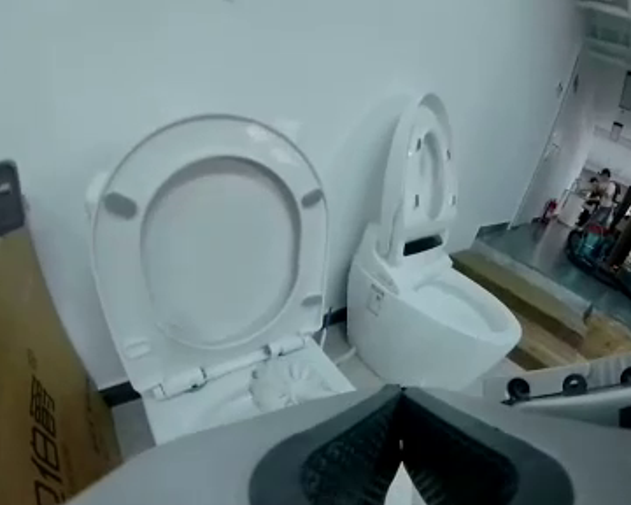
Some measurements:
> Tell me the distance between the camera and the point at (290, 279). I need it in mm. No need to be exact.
470 mm
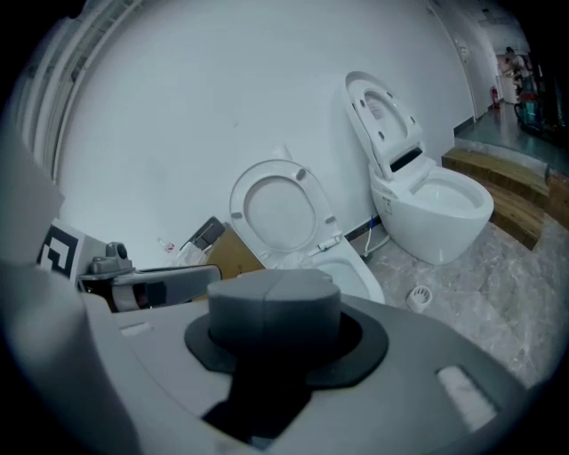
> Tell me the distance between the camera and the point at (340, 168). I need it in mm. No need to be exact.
706 mm
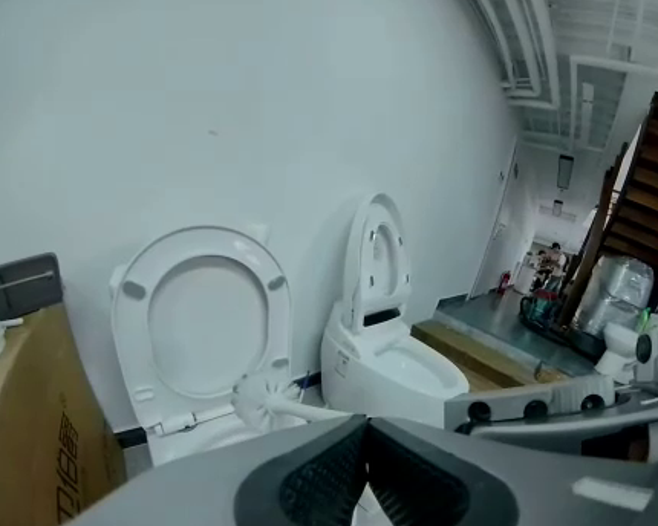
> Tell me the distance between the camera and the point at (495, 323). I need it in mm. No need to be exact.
1961 mm
